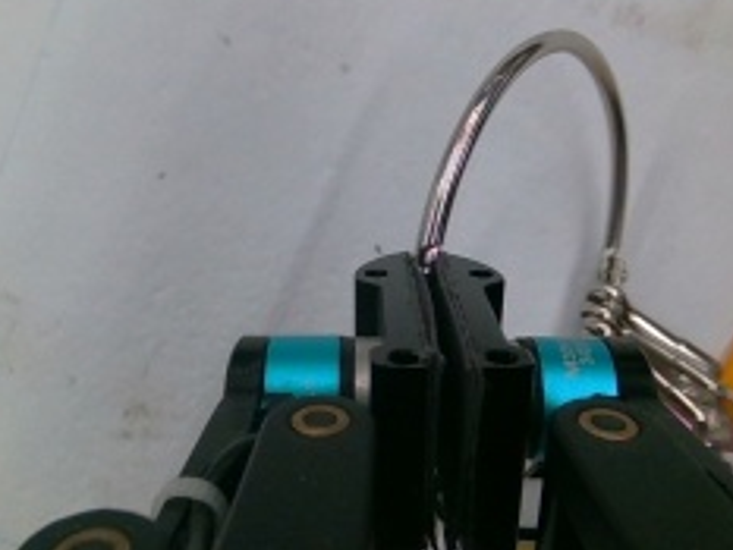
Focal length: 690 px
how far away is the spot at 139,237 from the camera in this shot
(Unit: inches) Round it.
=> 7 inches
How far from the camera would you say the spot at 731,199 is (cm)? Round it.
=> 17 centimetres
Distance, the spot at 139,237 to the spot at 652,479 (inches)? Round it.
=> 6 inches
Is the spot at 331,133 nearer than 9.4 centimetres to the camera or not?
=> No
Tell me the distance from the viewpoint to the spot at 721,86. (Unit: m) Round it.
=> 0.17 metres
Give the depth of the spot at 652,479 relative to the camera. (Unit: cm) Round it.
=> 6 centimetres
